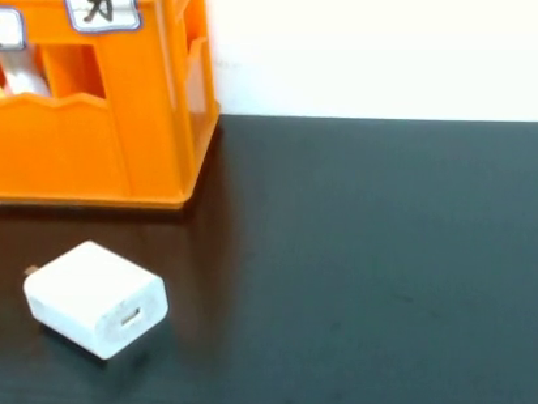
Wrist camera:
the white charger block observed depth - 0.403 m
width (the white charger block) - 0.063 m
the white charger block located at <93, 296> → the crate located at <119, 137> length - 0.126 m
